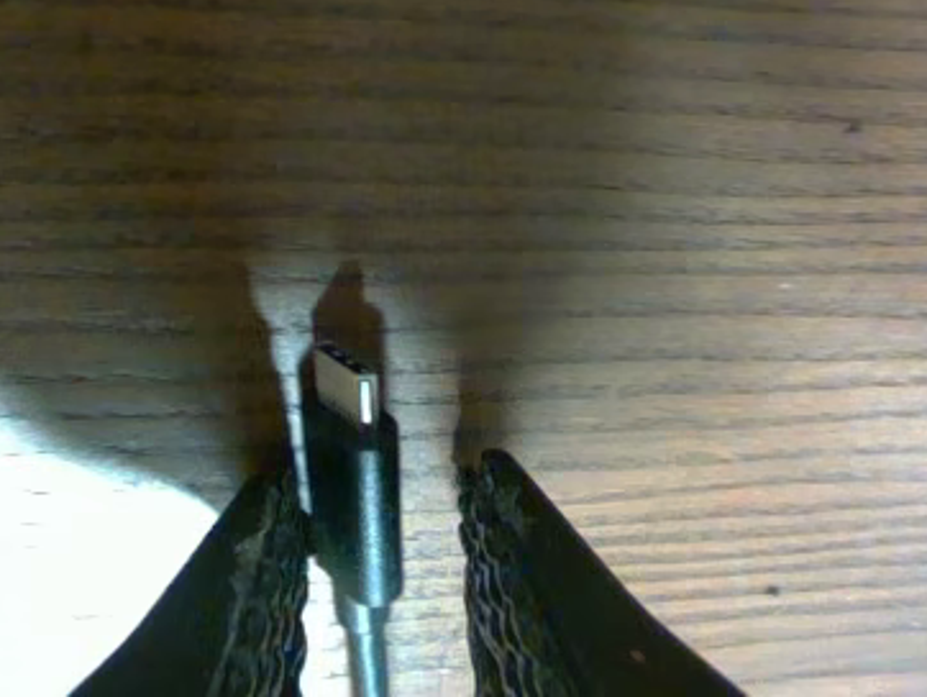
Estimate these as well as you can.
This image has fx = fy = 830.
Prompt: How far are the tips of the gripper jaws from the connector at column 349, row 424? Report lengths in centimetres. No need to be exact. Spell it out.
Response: two centimetres

